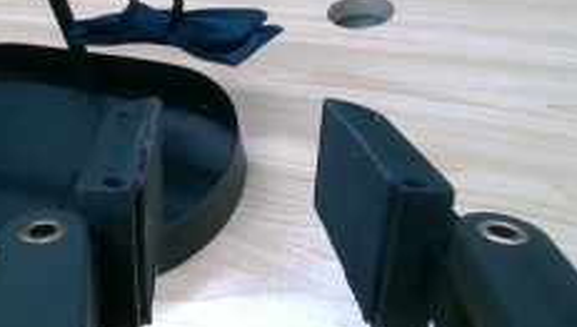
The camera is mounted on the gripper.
i need the depth for pixel (256, 195) -> About 12.0 inches
What is the direct line distance between pixel (438, 101) and pixel (458, 165)? -> About 2.2 inches
Is the camera more than 20 inches away from pixel (343, 283)? (yes/no) -> No
Give me the range from the camera to pixel (111, 26). -> About 11.2 inches
Camera distance of pixel (290, 98)? -> About 14.2 inches
What's the distance to pixel (458, 165) from the camera position? -> About 12.1 inches
What's the z-distance of pixel (493, 180) from the camera? -> About 11.8 inches
How far away does pixel (438, 101) sit from the point where this was shot? -> About 13.6 inches
